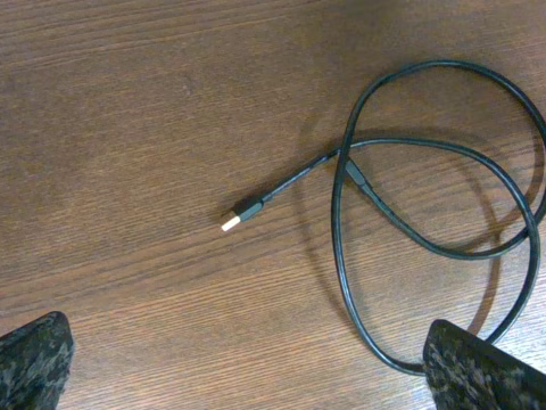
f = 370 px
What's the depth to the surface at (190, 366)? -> About 24.3 centimeters.
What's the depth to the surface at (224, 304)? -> About 24.9 centimeters.
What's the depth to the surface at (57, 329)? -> About 8.4 centimeters.
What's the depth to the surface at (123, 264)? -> About 24.6 centimeters.
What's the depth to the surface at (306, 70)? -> About 27.0 centimeters.
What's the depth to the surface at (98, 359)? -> About 23.9 centimeters.
